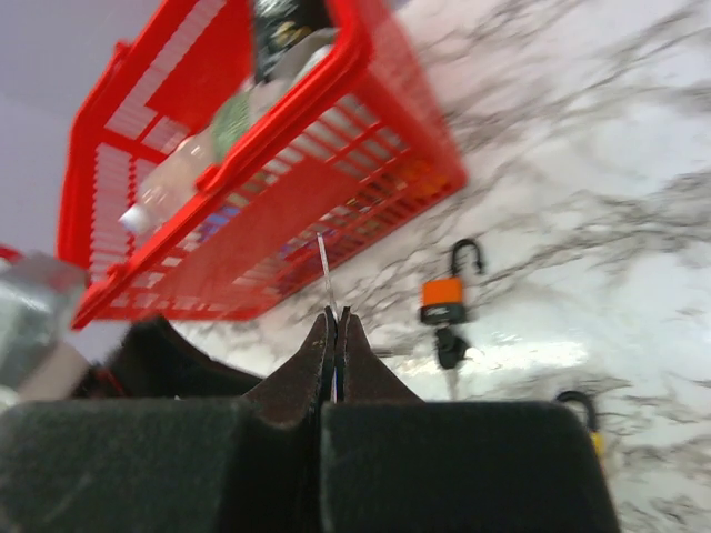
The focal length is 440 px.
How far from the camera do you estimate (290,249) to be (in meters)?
0.46

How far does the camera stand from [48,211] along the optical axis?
0.79m

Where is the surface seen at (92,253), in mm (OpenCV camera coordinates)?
(-320, -18, 521)

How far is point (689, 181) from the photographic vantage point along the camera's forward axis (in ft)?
1.09

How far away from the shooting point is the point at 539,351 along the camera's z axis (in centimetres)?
37.3

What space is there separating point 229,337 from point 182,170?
0.845ft

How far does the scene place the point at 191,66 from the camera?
552 millimetres

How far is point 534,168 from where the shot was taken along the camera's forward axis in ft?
1.36

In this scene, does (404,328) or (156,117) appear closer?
(404,328)

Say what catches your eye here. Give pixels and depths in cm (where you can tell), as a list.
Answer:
- thin silver key blade [324, 267]
- orange padlock [443, 295]: 42.1 cm

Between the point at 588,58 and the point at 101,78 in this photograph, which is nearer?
the point at 588,58

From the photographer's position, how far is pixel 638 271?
339 mm

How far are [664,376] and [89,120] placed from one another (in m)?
0.70

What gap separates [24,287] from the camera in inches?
5.88

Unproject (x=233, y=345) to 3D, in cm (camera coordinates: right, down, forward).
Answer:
(-18.6, 11.5, 64.9)

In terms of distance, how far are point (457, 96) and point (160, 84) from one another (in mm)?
380

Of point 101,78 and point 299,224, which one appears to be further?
point 101,78

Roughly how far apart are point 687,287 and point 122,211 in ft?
2.03
